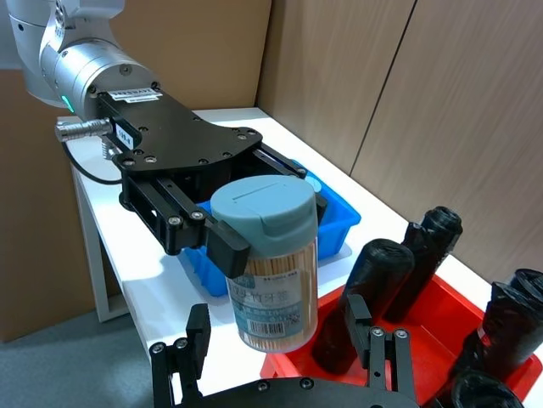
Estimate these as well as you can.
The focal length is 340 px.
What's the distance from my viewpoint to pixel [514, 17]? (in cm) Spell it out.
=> forty-four centimetres
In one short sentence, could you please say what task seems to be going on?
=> Robotic grippers seem to be moving or handing over a container, perhaps to sort items into bins.
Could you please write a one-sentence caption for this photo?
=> A robot arm's gripper holds a container of toothpicks over a white table with coloured bins.
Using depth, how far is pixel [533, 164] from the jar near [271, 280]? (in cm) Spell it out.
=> forty-eight centimetres
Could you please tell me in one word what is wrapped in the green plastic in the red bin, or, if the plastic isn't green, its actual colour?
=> Black
